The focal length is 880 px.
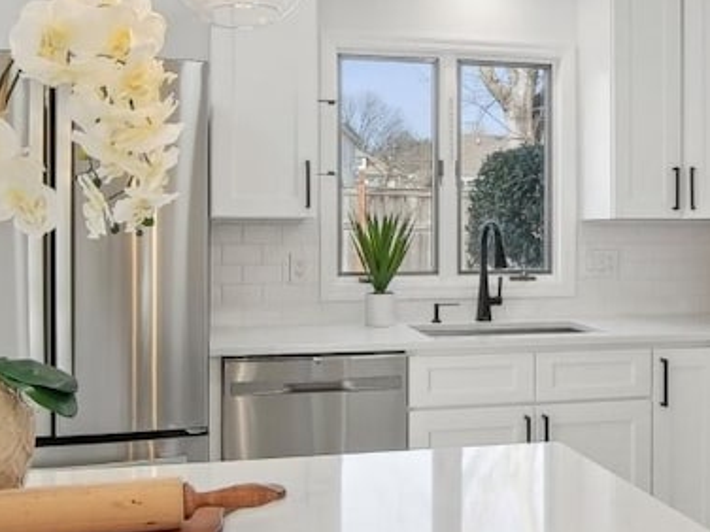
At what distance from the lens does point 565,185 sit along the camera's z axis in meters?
3.80

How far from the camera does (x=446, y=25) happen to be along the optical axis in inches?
146

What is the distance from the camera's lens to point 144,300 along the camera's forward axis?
2.75 m

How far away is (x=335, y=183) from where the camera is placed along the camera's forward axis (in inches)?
144

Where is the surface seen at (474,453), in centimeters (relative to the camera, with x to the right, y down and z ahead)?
(21, 32, 151)

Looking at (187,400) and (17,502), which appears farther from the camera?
(187,400)

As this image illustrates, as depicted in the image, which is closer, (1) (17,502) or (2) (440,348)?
(1) (17,502)

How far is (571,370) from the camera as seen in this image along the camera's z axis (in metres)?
3.15

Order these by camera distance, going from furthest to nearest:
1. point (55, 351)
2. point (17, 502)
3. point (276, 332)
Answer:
point (276, 332) → point (55, 351) → point (17, 502)

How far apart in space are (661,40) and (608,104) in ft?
1.08

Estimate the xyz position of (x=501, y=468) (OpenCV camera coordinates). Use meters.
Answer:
(0.24, 0.32, 1.41)

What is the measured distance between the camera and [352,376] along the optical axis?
2999mm

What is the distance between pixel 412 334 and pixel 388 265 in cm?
40

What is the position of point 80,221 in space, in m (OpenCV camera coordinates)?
(-0.83, -0.14, 2.73)

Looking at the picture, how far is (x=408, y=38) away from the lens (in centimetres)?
368

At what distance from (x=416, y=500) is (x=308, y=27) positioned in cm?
237

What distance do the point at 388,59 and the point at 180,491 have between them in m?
2.89

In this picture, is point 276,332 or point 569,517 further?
point 276,332

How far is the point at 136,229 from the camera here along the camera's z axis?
1084 mm

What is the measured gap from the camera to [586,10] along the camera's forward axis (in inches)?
145

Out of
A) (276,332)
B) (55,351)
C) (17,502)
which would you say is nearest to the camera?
(17,502)

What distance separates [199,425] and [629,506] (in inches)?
71.9

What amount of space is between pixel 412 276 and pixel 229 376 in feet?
3.63
